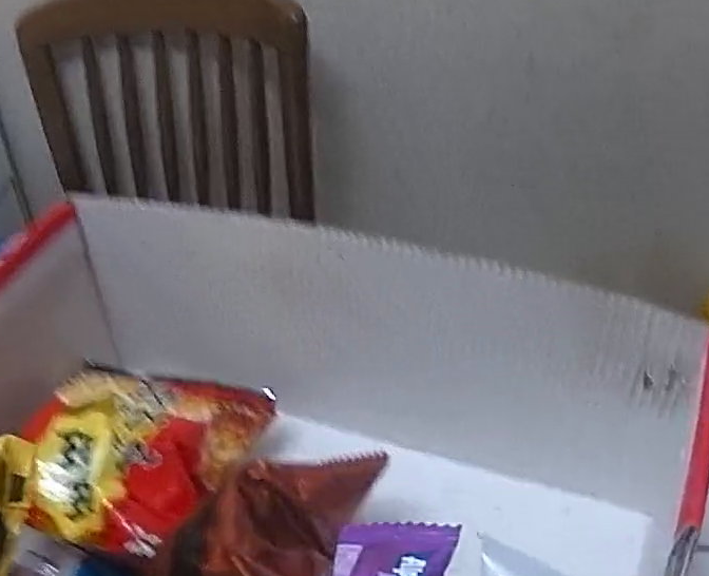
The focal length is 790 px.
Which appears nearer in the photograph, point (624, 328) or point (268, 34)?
point (624, 328)

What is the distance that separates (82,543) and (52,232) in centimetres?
13.6

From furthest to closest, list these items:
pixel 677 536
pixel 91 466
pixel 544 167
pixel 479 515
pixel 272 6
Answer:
pixel 544 167 > pixel 272 6 > pixel 479 515 > pixel 91 466 > pixel 677 536

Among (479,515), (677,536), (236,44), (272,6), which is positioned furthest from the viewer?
(236,44)

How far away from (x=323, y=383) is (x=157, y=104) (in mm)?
835

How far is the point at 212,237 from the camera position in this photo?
322 mm

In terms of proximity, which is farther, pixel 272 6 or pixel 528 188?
pixel 528 188

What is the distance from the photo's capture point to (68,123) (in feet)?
3.61

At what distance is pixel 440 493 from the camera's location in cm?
32.8

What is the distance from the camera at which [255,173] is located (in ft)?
3.46

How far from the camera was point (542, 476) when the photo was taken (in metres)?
0.32

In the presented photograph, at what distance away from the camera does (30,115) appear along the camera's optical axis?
1.12m

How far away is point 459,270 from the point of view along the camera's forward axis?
28.3 cm

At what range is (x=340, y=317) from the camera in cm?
31.8

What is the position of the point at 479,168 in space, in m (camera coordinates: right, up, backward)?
(0.176, 0.174, -1.108)

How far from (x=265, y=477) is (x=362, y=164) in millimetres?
898

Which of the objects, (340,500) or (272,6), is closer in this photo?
(340,500)

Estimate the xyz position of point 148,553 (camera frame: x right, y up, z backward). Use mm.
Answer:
(-75, -93, -265)

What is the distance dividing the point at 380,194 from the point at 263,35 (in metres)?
0.34

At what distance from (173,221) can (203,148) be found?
791 mm

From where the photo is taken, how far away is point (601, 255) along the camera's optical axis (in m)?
1.17

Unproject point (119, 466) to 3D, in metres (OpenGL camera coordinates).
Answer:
(-0.092, -0.067, -0.291)

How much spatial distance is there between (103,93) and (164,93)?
9.6 cm
